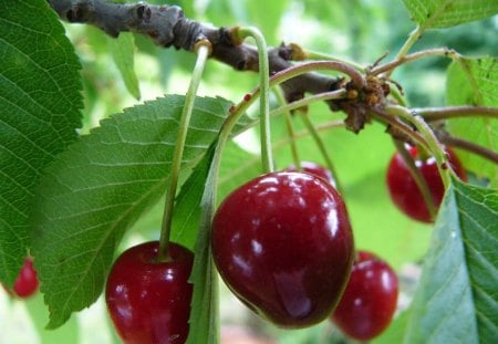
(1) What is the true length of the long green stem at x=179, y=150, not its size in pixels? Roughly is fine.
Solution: 4 cm
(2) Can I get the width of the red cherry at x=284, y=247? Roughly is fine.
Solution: 2 cm
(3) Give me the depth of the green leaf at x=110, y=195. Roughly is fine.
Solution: 18 cm
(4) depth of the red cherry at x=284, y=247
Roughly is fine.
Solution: 16 cm
